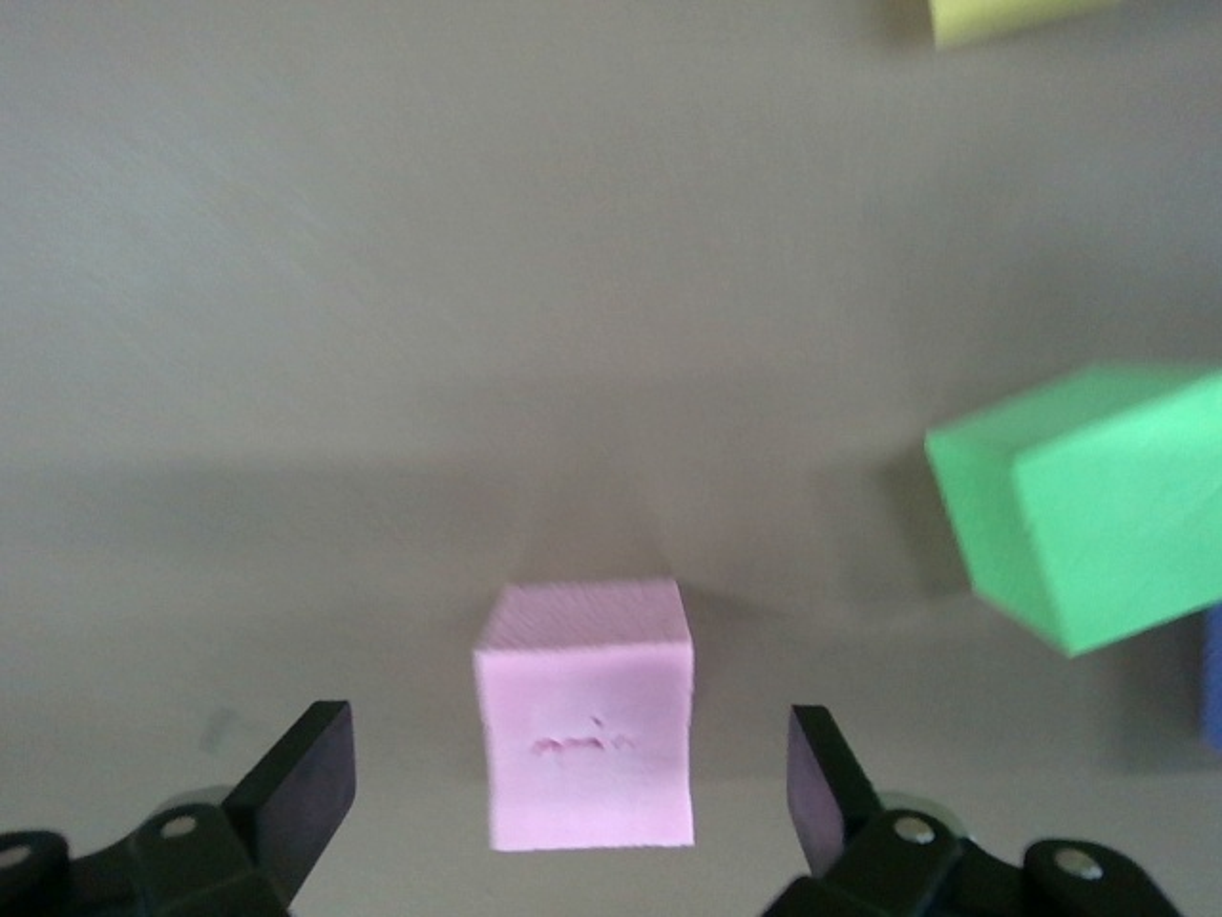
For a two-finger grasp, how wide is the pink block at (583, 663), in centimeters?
Approximately 5.8 centimeters.
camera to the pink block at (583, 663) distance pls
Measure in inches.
Approximately 8.1 inches.
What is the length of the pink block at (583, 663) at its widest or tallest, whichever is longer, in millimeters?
Approximately 83 millimeters.
